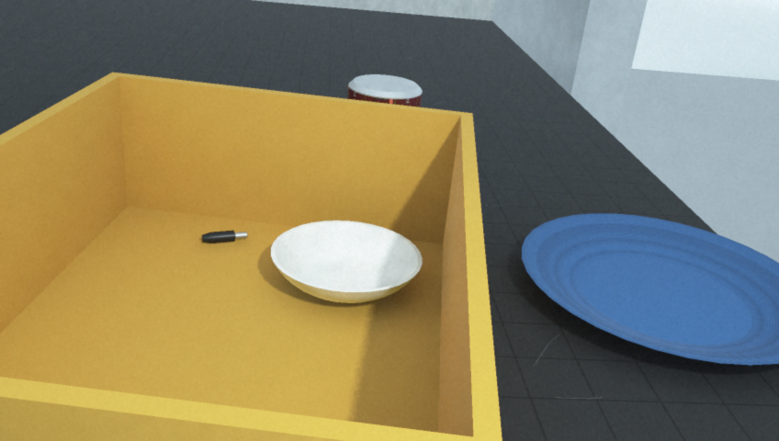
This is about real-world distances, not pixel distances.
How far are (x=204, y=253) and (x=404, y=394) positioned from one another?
0.22 m

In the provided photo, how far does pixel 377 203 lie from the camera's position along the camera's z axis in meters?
0.63

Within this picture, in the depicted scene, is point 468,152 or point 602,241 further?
point 602,241

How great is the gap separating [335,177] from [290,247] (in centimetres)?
8.3

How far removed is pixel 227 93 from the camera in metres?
0.60

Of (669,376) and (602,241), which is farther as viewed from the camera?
(602,241)

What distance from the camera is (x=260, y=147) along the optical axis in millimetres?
620

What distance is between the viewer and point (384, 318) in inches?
20.77

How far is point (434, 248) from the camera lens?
63.5cm

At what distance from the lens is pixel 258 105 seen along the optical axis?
23.79 inches

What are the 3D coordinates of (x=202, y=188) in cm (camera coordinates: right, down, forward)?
(-16.2, -2.7, 64.0)

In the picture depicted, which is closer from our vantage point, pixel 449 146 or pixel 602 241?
pixel 449 146

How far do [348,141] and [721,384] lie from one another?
1.091 ft

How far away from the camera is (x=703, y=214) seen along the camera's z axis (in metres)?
2.69

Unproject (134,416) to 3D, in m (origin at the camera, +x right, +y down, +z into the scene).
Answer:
(-0.085, 0.065, 0.245)

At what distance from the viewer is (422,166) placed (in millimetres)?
616

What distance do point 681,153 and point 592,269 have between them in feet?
9.69
